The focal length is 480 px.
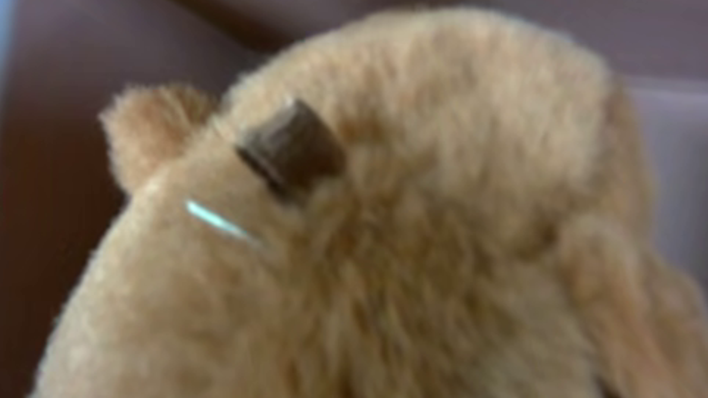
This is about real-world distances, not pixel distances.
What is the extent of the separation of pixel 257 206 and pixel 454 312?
32 mm

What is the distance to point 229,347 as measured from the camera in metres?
0.063

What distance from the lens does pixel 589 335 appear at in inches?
2.55

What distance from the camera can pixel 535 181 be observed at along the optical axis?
0.236 feet

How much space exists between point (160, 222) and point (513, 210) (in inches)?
2.05

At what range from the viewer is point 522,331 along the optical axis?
6.3 centimetres

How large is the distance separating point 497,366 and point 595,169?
33mm

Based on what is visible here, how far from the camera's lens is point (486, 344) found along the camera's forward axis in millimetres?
63

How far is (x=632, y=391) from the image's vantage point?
62 millimetres

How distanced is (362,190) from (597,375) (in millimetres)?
40

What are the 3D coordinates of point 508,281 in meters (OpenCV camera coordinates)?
(0.021, 0.011, 0.066)

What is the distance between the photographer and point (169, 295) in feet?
0.214

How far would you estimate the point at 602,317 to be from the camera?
64 millimetres

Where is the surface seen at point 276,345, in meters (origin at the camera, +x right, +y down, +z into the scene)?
(-0.010, 0.020, 0.063)

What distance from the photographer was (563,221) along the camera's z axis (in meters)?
0.070

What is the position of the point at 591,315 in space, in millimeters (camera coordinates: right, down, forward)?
(32, 16, 65)

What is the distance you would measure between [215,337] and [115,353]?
13 mm

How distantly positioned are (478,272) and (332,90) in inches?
1.42
